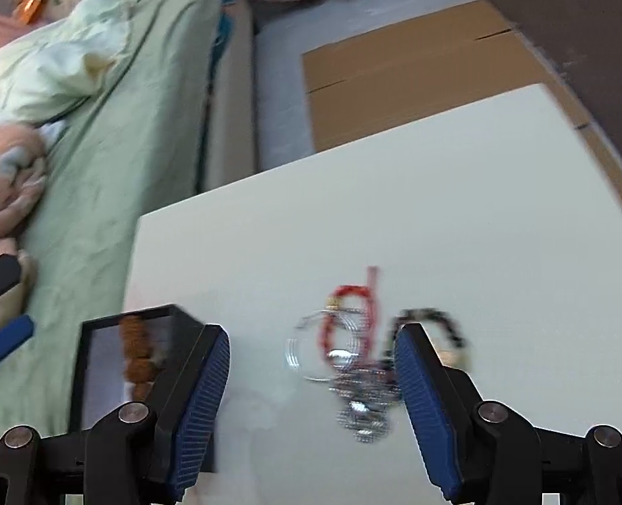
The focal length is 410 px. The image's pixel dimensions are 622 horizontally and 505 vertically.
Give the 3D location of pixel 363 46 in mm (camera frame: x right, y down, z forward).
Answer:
(171, -668, 1194)

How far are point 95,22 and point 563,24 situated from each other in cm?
121.3

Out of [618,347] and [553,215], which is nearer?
[618,347]

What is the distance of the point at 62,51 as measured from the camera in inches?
25.23

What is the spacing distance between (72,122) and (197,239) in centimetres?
55.4

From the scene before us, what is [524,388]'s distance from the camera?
0.703 ft

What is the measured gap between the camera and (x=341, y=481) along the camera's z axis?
23.0 centimetres

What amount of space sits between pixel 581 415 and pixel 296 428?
18.5cm

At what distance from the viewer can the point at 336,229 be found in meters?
0.328

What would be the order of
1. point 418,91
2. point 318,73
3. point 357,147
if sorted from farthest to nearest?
point 318,73
point 418,91
point 357,147

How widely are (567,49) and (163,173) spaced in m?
0.918

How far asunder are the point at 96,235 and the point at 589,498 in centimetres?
52.2

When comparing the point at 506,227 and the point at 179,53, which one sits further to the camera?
the point at 179,53

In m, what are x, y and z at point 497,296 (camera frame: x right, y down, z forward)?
(0.124, 0.030, 0.250)

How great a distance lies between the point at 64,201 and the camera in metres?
0.542

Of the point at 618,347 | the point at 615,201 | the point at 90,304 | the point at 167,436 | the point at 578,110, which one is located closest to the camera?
the point at 167,436

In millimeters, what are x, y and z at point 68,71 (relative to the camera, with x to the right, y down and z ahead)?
(-468, -342, 623)

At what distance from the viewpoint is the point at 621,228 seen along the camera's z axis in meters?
0.225

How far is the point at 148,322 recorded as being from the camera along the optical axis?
280 millimetres

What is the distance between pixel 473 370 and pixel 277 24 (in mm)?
1638

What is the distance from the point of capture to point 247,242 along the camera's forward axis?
35.6cm

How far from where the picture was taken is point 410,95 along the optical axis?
39.58 inches

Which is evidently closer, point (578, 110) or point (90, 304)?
point (90, 304)
